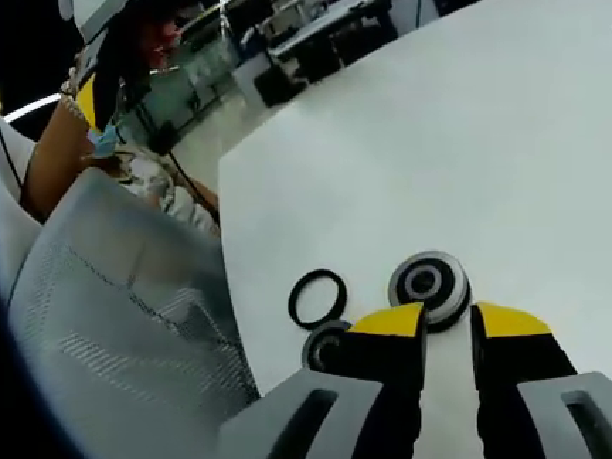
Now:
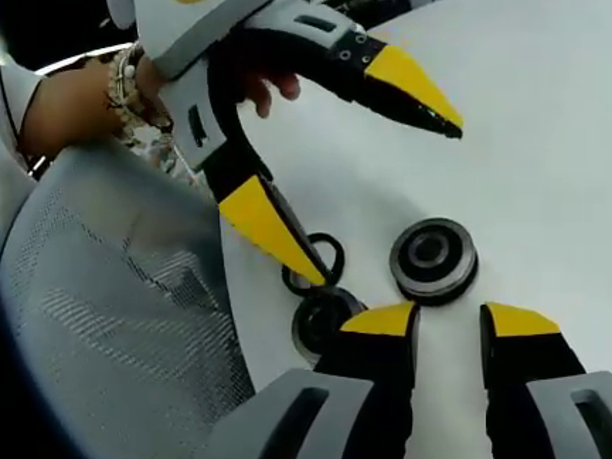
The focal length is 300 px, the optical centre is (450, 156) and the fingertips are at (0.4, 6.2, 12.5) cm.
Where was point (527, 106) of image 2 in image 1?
[511, 129]
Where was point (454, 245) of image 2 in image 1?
[446, 277]
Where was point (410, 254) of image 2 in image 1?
[406, 286]
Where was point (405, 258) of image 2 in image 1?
[402, 290]
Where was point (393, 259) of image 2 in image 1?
[391, 292]
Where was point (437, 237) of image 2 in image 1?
[430, 269]
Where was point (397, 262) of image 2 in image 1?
[395, 294]
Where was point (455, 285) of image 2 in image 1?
[450, 313]
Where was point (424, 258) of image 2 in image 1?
[419, 290]
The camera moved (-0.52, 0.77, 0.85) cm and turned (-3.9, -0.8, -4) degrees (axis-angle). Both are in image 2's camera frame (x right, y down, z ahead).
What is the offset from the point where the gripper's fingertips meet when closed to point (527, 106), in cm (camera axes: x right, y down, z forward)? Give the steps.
In image 1: (511, 129)
Lens distortion: too large to triangulate
Estimated depth ~ 23.7 cm
Right of the camera ~ 6.3 cm
Down from the camera ~ -4.1 cm
From the fingertips = (right, down, depth) - fingertips = (6.3, -4.1, 23.7) - (0.4, 6.2, 12.5) = (5.9, -10.3, 11.2) cm
Would closing now pinch that exact spot? no
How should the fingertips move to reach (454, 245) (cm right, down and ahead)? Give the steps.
In image 1: (446, 277)
Lens distortion: small
Corrected for the turn = (446, 277) rotated by (3.9, 0.8, 4) degrees = (443, 253)
Shift in x = 443 - 454 = -11 px
Pixels from centre = 443 - 450 = -7 px
Depth = (focal length * move right - pixels from centre * move ahead) / shift = (300 * (-0.52) - (-7) * 0.85) / (-11) = (-156 - (-5.95)) / (-11) = -150.05 / (-11) = 13.6 cm
Right of the camera ~ 0.2 cm
Down from the camera ~ 4.2 cm
From the fingertips = (right, down, depth) - fingertips = (0.2, 4.2, 13.6) - (0.4, 6.2, 12.5) = (-0.2, -2.0, 1.1) cm
Would closing now pinch that exact spot? no
